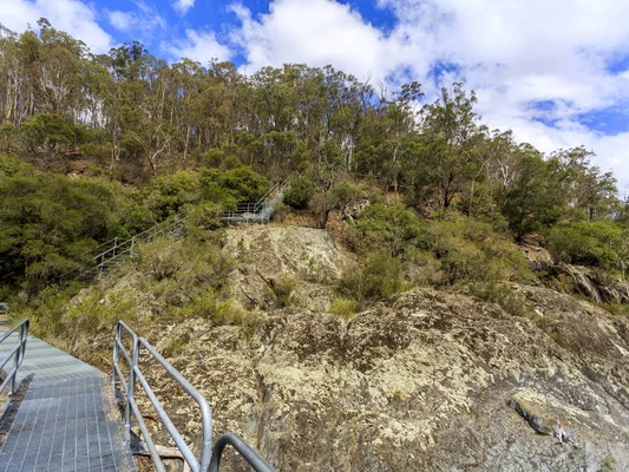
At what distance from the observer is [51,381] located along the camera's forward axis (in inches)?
177

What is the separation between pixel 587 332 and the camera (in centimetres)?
831

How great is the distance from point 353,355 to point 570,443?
3.52 m

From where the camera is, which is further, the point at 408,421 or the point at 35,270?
the point at 35,270

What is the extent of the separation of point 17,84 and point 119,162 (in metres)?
15.0

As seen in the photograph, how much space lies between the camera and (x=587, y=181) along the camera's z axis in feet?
94.0

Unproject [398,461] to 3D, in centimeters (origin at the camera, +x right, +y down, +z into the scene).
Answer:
(115, 313, 438)

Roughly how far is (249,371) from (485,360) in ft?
15.4

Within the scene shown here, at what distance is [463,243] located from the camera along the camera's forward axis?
1421cm

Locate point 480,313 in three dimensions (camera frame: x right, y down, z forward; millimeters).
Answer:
(4262, 1985, 8234)

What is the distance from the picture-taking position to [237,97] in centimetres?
3165

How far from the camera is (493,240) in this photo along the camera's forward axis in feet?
52.8

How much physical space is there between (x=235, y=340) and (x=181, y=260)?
5.20 metres

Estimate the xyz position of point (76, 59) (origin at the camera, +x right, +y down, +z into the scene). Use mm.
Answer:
(-25454, -18835, 32039)

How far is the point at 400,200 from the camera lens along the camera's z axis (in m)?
25.1

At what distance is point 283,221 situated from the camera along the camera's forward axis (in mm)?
18898

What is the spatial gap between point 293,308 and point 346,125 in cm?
2468

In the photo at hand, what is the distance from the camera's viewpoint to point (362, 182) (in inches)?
1005

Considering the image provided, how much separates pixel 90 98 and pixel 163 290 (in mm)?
35231

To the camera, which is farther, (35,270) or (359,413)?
(35,270)

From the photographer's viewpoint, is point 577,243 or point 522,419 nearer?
point 522,419

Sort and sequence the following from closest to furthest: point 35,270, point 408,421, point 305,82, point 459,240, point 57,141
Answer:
1. point 408,421
2. point 35,270
3. point 459,240
4. point 57,141
5. point 305,82

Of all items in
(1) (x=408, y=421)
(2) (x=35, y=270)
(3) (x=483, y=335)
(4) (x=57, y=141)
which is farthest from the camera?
(4) (x=57, y=141)
